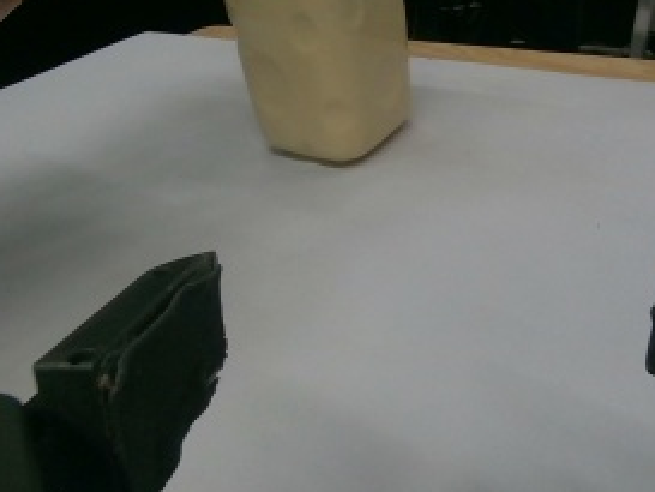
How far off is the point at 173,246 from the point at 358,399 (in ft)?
0.481

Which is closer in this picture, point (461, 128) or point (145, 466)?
point (145, 466)

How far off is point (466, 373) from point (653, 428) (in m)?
0.064

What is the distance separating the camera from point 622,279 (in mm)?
209

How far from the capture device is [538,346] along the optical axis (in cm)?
19.2

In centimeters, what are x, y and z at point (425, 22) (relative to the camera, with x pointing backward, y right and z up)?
(-155.8, 30.0, 67.4)

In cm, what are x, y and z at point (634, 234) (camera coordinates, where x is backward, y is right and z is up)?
(-22.9, 14.4, 0.6)

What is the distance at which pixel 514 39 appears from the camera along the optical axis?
1.725 metres

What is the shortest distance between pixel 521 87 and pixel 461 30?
1544 millimetres

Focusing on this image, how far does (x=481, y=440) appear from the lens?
0.167 m

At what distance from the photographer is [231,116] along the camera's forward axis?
415 millimetres

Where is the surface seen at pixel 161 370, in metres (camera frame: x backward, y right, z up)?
(-0.076, -0.023, -0.018)

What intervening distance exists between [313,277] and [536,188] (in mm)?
130

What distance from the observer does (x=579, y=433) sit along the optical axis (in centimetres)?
16.2

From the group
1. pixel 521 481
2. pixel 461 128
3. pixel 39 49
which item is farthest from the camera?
pixel 39 49

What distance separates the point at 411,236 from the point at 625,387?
4.72 inches

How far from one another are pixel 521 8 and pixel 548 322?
5.717 ft

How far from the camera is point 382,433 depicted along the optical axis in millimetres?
177

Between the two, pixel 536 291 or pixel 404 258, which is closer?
pixel 536 291

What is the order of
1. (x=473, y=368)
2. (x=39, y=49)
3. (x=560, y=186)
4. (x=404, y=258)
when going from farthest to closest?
1. (x=39, y=49)
2. (x=560, y=186)
3. (x=404, y=258)
4. (x=473, y=368)

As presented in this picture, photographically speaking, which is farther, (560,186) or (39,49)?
(39,49)

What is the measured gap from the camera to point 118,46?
0.613 metres

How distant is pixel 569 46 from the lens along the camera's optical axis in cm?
154.2
